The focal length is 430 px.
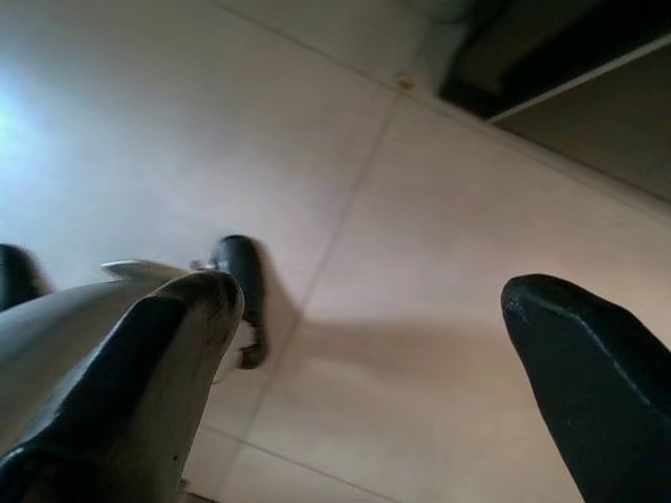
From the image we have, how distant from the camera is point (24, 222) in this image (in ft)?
1.895

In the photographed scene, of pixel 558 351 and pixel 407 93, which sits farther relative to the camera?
pixel 407 93

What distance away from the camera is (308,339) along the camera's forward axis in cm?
62.8

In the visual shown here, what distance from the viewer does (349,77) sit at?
0.578m

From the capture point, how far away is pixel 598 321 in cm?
7.0

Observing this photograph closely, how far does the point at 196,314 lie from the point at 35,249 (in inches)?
25.09

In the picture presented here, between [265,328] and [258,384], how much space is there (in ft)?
0.284

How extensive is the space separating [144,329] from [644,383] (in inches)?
2.97

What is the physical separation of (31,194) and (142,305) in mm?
631

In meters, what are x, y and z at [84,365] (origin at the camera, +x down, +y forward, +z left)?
(0.018, 0.065, 0.039)

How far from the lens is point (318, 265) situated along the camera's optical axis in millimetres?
614

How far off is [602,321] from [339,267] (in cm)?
54.8

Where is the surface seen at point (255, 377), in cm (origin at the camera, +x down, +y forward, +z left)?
(19.4, 63.0, 11.5)

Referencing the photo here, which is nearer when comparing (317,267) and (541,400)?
(541,400)

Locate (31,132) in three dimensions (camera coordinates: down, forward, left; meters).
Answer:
(-0.156, 0.564, 0.403)

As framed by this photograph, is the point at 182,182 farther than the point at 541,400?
Yes

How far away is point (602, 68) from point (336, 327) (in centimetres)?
45.4

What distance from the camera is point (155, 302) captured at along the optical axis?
7.4 centimetres

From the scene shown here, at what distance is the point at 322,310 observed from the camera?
624 millimetres

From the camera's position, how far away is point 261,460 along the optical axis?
649 millimetres

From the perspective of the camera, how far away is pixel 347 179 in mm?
598
